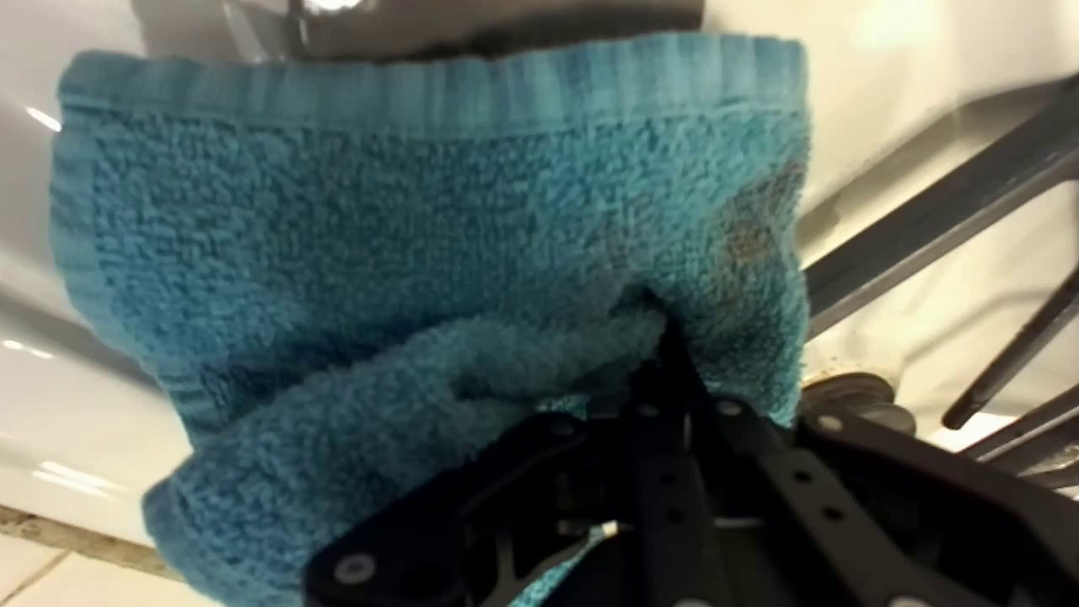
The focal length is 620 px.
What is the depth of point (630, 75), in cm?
11.2
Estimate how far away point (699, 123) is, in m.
0.116
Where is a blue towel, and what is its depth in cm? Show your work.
Pixel: (368, 241)
Opposite edges: (96, 332), (805, 309)
Size in pixels = √((805 - 96)² + (332 - 309)²) = 709 px
Real size ≈ 14.6 cm
Depth = focal length · real size / size in pixels = 620 · 14.6 / 709 = 12.8 cm
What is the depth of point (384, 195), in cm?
11.4
